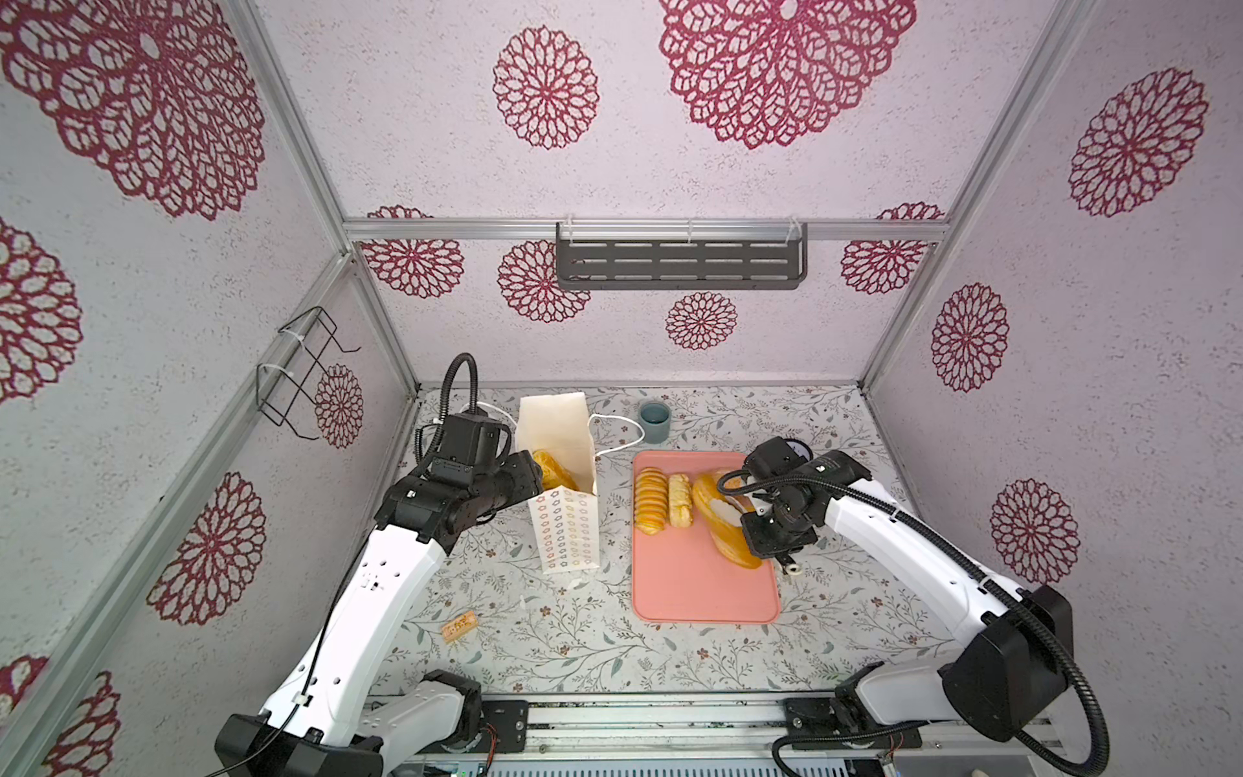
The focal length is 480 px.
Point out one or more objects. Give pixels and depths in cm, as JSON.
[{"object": "small wooden block", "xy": [467, 622], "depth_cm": 84.6}]
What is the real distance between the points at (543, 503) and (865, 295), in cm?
86.9
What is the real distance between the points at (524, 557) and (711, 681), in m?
0.406
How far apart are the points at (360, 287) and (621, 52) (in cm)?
67.7
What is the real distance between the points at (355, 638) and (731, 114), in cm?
91.5
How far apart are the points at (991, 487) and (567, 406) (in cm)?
78.8
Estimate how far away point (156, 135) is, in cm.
58.4
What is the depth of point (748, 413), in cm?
118.8
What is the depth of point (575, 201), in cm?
92.4
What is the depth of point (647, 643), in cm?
84.0
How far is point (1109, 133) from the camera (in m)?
0.667
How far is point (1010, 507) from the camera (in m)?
0.842
